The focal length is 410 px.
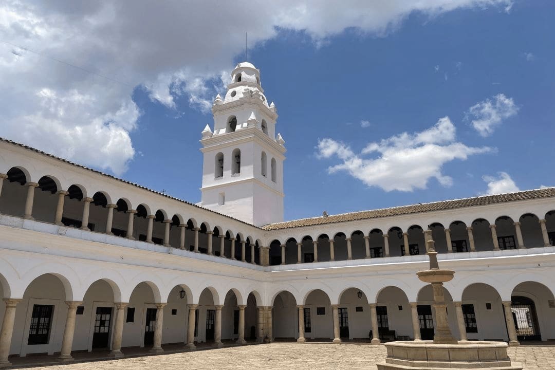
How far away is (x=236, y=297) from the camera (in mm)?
26141

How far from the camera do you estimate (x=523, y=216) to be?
2122 cm

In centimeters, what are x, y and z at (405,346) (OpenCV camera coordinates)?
(294, 370, 951)

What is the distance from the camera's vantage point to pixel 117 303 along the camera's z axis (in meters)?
15.8

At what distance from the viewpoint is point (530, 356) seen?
46.4 feet

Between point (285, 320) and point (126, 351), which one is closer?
point (126, 351)

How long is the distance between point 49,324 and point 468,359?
1491cm

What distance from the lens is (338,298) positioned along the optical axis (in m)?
22.6

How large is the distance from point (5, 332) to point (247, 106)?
823 inches

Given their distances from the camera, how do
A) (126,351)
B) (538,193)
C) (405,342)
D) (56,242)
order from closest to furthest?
(405,342), (56,242), (126,351), (538,193)

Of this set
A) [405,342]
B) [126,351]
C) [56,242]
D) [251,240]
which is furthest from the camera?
[251,240]

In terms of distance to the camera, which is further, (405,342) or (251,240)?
(251,240)

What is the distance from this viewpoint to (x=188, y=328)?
18766 millimetres

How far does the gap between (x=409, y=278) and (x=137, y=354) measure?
13.3 meters

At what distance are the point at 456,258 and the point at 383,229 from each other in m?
4.03

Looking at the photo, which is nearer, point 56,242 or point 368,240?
point 56,242

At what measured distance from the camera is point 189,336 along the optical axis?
1872cm

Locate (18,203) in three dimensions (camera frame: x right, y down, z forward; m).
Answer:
(-9.85, 0.69, 15.77)

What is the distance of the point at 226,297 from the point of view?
25.5 metres

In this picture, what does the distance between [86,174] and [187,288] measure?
688 cm

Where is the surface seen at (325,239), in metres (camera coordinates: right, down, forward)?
(3.05, 3.48, 26.30)

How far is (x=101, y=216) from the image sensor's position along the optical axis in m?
18.6

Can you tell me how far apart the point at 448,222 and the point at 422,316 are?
19.0 ft
